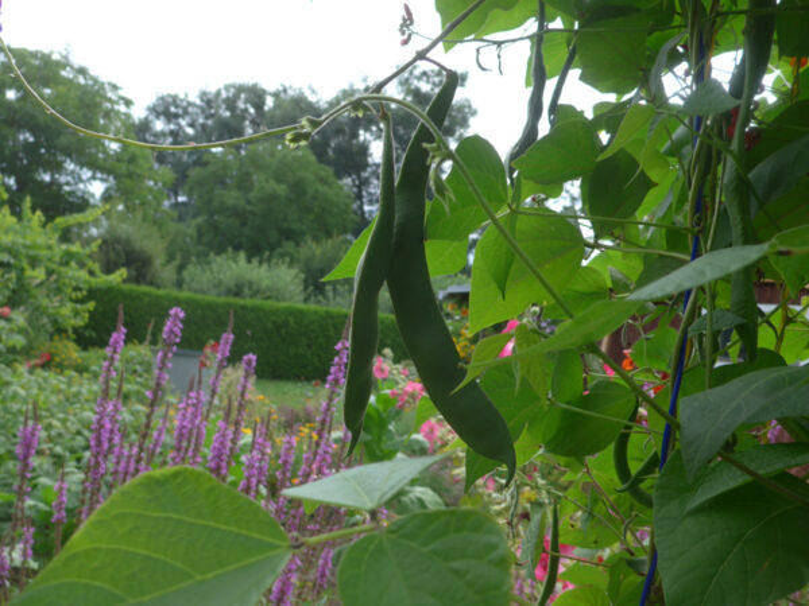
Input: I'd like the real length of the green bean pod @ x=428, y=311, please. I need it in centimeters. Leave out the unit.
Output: 21.4
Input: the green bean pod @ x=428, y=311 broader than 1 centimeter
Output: yes
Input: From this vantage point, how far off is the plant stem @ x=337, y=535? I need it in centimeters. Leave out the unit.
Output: 34.1
